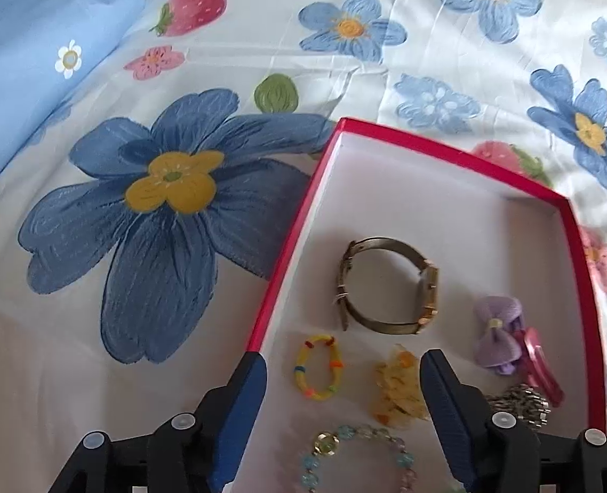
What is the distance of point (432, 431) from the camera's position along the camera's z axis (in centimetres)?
14.3

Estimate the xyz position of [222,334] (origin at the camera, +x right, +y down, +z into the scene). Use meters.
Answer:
(-0.045, 0.048, 0.173)

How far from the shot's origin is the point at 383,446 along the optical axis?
0.138m

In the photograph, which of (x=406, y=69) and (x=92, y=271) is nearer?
(x=92, y=271)

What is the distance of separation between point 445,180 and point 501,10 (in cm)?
35.8

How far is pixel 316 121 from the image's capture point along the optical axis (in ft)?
0.976

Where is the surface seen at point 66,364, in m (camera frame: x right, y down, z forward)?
(-0.154, 0.069, 0.159)

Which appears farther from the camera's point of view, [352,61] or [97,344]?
[352,61]

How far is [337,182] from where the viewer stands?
9.25 inches

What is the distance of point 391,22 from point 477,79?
149 millimetres

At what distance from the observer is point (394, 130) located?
0.240m

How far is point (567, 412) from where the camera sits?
14.1 cm

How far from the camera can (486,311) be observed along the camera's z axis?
179mm

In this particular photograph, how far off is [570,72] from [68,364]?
2.399ft

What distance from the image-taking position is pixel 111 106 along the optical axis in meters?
0.306

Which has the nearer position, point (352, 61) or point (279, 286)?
point (279, 286)

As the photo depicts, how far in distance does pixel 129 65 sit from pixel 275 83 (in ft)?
0.690

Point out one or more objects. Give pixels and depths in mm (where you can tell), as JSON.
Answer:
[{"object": "red box", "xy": [584, 281], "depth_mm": 177}, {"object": "pale bead bracelet", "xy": [359, 483]}, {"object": "yellow band", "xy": [318, 366]}, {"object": "gold watch", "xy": [391, 286], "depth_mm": 191}]
